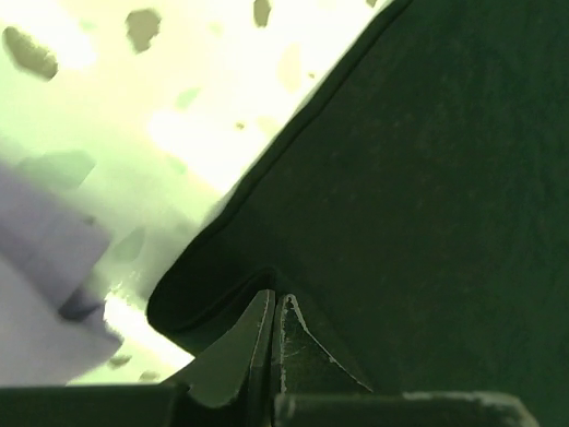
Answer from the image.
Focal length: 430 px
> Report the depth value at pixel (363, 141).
Close to 21.6 cm.
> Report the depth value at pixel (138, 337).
Close to 18.8 cm.
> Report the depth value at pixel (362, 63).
Close to 20.8 cm.
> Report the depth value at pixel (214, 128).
Close to 18.5 cm.
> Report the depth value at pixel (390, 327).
Close to 25.0 cm.
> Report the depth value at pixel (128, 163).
Close to 17.3 cm.
